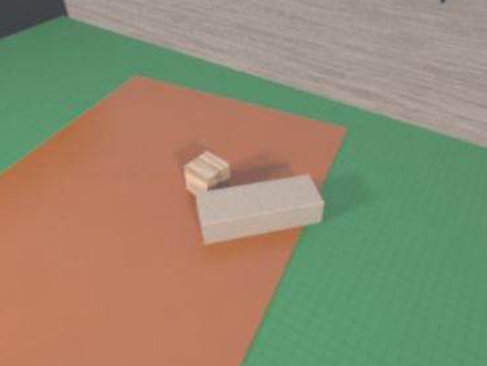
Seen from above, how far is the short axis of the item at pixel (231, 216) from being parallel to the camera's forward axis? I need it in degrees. 13 degrees
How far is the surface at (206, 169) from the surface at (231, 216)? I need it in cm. 7 cm
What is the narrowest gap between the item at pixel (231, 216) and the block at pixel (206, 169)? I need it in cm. 1 cm
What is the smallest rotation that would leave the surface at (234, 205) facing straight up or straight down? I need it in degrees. 0 degrees
